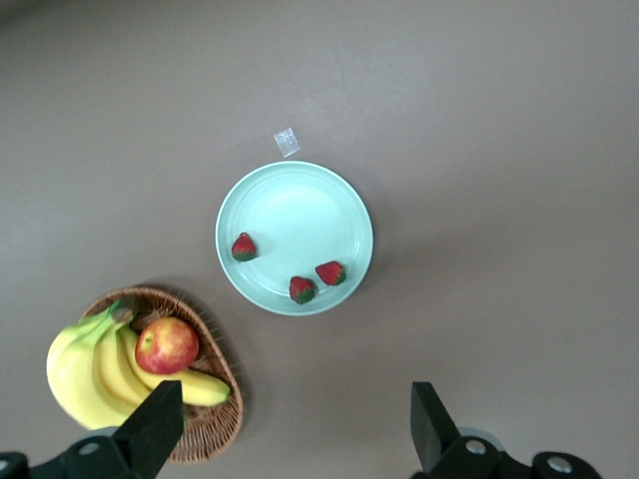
1. Which one is farther, camera-wise: the red apple located at x=167, y=345 or the brown wicker basket located at x=205, y=429?
brown wicker basket
2. Say the depth of the small paper scrap located at x=287, y=143. I need it in millimeters. No need to be exact.
478
3. Is pixel x=345, y=128 more in the foreground than pixel x=67, y=272? Reply YES or NO.
YES
4. Say which is nearer to the lens: pixel x=349, y=181 or pixel x=321, y=413.
pixel x=349, y=181
